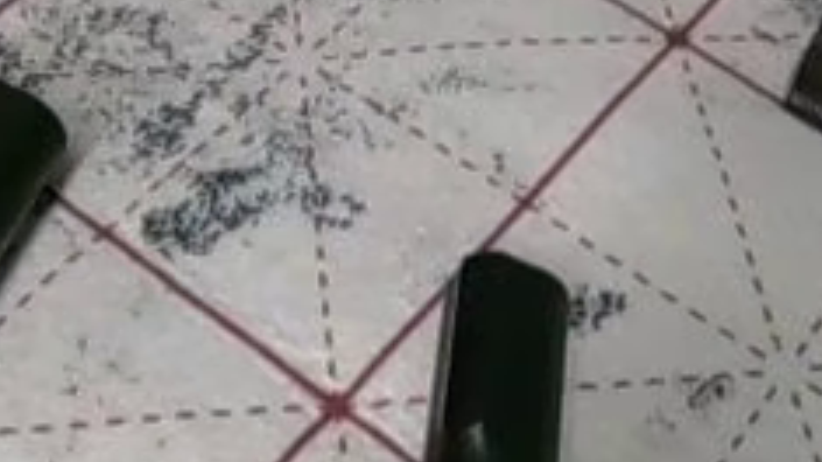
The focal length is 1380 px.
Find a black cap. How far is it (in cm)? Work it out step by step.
Position in the image: (498, 393)
Endpoints: (434, 405), (562, 419)
Size in the image = √((562 - 434)² + (419 - 405)²) = 129 px
Physical size ≈ 1.8 cm
Depth = focal length × physical size / size in the image = 1380 × 1.8 / 129 = 19.3 cm
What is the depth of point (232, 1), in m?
0.262
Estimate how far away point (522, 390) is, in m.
0.192
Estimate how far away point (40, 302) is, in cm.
21.9
